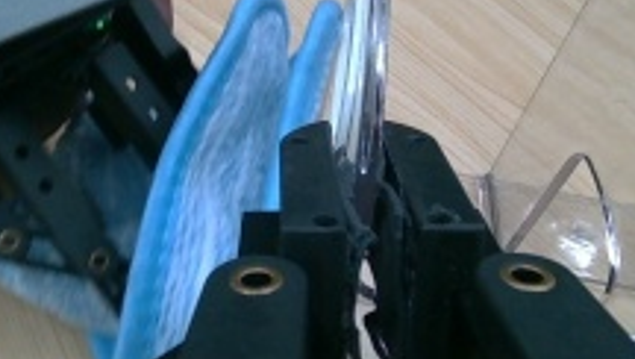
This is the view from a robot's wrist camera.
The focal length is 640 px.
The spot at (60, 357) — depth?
Roughly 20.9 centimeters from the viewpoint.
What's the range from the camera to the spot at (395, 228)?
The spot at (395, 228) sits about 8.6 centimeters away.
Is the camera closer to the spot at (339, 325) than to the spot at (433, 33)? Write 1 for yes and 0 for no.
1
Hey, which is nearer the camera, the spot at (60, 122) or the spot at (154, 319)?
Closer: the spot at (154, 319)
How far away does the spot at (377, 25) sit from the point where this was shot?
The spot at (377, 25) sits about 10.4 centimeters away.
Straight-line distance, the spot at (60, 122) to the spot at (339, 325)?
12.1 centimeters or so.
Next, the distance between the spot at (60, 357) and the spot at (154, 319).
approx 8.9 centimeters
